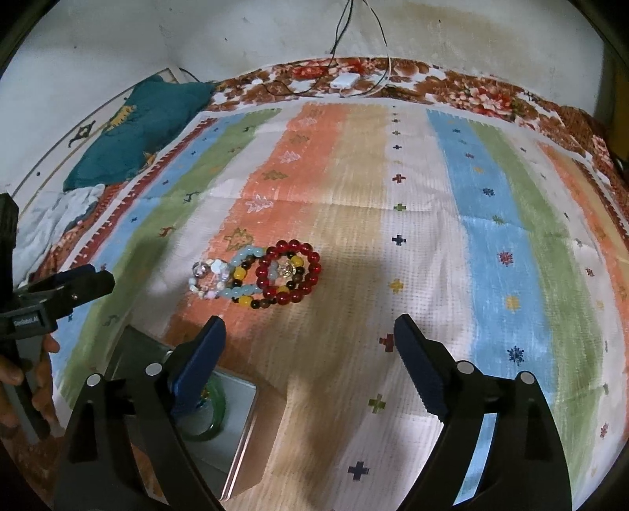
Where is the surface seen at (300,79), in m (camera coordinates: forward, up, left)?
(0.687, 0.629, 0.045)

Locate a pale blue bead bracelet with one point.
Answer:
(246,289)

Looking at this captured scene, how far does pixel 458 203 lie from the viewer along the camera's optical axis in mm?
278

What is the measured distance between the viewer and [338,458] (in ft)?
0.444

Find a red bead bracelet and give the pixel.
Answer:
(289,271)

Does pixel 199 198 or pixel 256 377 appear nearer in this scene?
pixel 256 377

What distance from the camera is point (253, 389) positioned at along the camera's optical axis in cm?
12.4

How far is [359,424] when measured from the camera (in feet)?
0.486

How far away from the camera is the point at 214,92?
75.0cm

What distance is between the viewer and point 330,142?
0.414 metres

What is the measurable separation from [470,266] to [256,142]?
451mm

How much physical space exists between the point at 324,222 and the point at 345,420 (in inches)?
8.54

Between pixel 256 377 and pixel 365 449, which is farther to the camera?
pixel 256 377

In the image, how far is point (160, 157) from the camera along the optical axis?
1.753 feet

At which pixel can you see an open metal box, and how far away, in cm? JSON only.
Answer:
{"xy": [240, 425], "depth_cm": 10.9}

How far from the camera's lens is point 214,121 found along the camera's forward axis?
0.616 meters

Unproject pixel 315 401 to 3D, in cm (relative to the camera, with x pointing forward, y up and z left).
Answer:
(17.1, -11.7, -0.2)

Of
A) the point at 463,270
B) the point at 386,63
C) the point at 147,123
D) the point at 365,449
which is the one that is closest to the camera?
the point at 365,449

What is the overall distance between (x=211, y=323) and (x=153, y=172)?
0.579 metres

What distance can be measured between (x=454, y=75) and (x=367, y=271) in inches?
32.87
